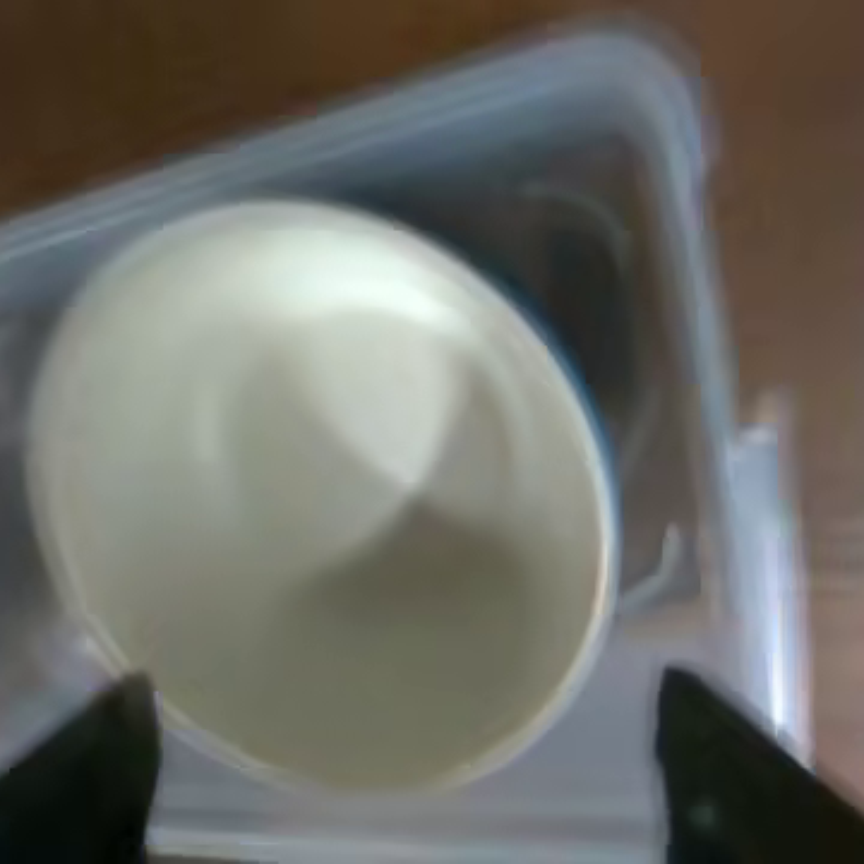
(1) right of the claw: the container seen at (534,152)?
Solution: Yep.
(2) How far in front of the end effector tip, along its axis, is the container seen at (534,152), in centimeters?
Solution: 18.5cm.
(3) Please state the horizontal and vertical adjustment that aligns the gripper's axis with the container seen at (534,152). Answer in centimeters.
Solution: Right 4.5cm and up 4.9cm.
